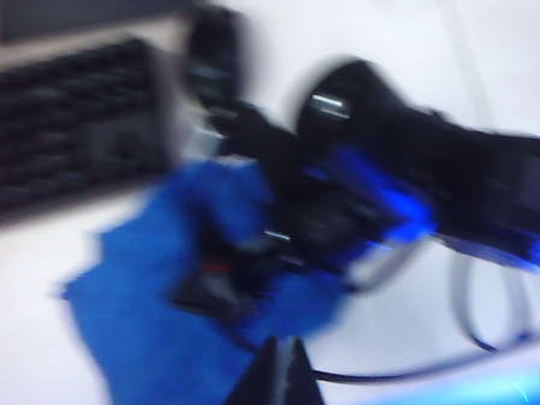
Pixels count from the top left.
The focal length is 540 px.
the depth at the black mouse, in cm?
49.3 cm or so.
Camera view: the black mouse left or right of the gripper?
That's left.
